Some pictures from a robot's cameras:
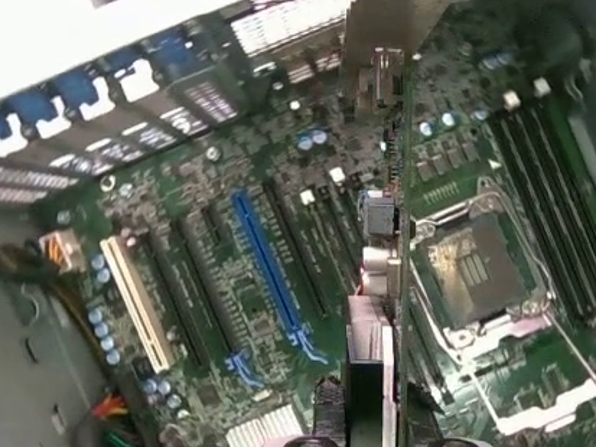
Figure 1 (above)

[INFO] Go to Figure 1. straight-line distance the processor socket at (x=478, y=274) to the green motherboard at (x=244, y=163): 6.4 inches
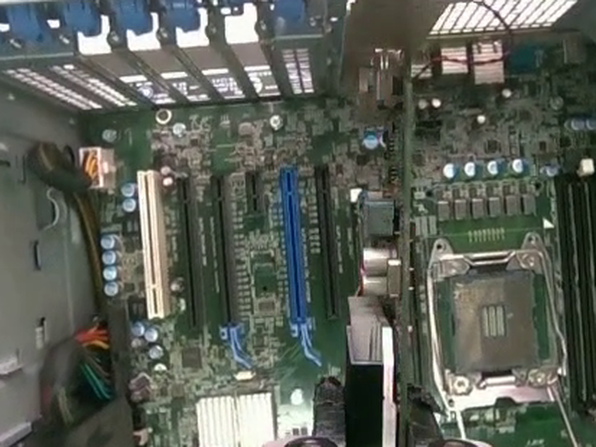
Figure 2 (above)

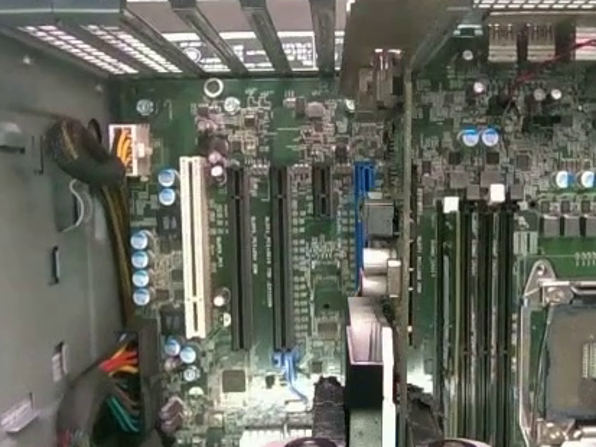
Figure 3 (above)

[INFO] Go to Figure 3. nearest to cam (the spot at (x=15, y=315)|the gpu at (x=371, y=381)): The gpu at (x=371, y=381)
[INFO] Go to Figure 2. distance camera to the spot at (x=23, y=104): 11.6 inches
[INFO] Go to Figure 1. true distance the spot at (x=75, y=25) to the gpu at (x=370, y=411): 6.7 inches
